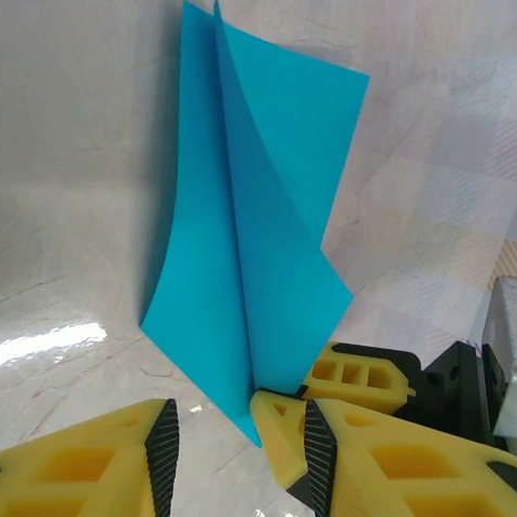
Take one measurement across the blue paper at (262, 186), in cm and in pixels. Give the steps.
Physical size ≈ 15.0 cm
Edge pixels: (232, 419), (281, 48)
Size in pixels = √((281 - 232)² + (419 - 48)²) = 374 px
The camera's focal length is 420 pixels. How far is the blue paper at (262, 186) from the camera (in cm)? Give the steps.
Depth = focal length · physical size / size in pixels = 420 · 15.0 / 374 = 16.8 cm
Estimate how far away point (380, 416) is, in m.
0.077
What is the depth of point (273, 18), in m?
0.134
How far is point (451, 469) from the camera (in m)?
0.060
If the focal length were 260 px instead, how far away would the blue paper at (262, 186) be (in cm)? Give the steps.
Depth = focal length · physical size / size in pixels = 260 · 15.0 / 374 = 10.4 cm
